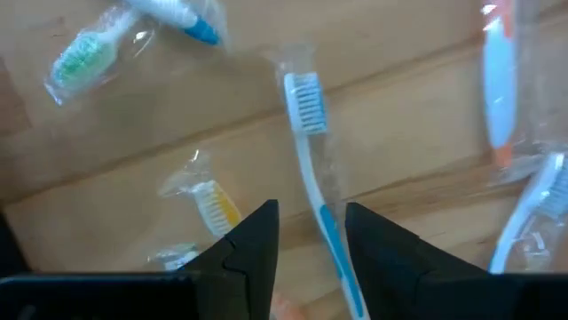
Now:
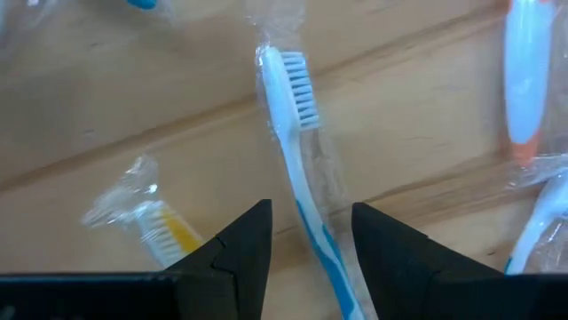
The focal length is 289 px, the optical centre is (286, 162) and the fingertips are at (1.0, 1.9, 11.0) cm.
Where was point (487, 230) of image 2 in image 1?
[476, 221]
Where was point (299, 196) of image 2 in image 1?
[308, 187]
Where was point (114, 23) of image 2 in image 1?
[189, 54]
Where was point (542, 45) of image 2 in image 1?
[510, 70]
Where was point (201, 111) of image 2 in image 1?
[242, 117]
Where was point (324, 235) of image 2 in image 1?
[329, 222]
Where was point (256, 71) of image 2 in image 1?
[281, 90]
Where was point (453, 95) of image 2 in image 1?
[441, 108]
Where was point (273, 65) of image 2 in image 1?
[288, 86]
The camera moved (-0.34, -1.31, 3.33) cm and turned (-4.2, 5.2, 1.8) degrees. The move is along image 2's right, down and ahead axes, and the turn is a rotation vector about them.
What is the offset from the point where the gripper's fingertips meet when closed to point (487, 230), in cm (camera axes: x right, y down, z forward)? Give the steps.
Same point in image 1: (476, 221)
Lens distortion: small
With the camera's turn undone = (476, 221) rotated by (4.2, -5.2, -1.8) degrees = (440, 192)
Parallax in x = 440 − 487 = -47 px
Pixels from centre = 440 − 286 = 154 px
Depth = (focal length × move right − pixels from centre × move ahead) ÷ parallax = (289 × (-0.34) − 154 × 3.33) ÷ (-47) = (-98.26 − 512.82) ÷ (-47) = -611.08 ÷ (-47) = 13.0 cm
Right of the camera ≈ 9.2 cm
Down from the camera ≈ 3.1 cm
From the fingertips = (right, down, depth) − fingertips = (9.2, 3.1, 13.0) − (1.0, 1.9, 11.0) = (8.2, 1.2, 2.0) cm
Is that point where the fingertips would close? no
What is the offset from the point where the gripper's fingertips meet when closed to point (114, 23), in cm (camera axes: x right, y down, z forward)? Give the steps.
Same point in image 1: (189, 54)
Lens distortion: small
With the camera's turn undone = (189, 54) rotated by (4.2, -5.2, -1.8) degrees = (151, 28)
Parallax in x = 151 − 114 = 37 px
Pixels from centre = 151 − 286 = -135 px
Depth = (focal length × move right − pixels from centre × move ahead) ÷ parallax = (289 × (-0.34) − (-135) × 3.33) ÷ 37 = (-98.26 − (-449.55)) ÷ 37 = 351.29 ÷ 37 = 9.5 cm
Right of the camera = (x − centre x) × depth ÷ focal length = (114 − 286) × 9.5 ÷ 289 = -5.7 cm
Down from the camera = (y − centre y) × depth ÷ focal length = (23 − 162) × 9.5 ÷ 289 = -4.6 cm
From the fingertips = (right, down, depth) − fingertips = (-5.7, -4.6, 9.5) − (1.0, 1.9, 11.0) = (-6.7, -6.5, -1.5) cm
Is that point where the fingertips would close? no
